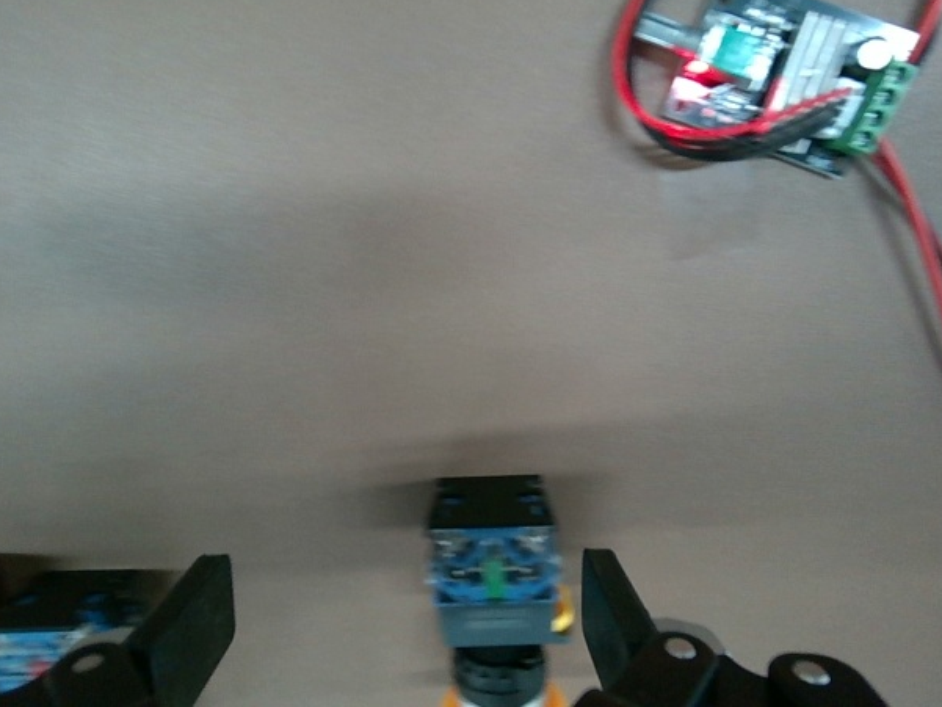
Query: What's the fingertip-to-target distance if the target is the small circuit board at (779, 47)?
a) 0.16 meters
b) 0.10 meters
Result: a)
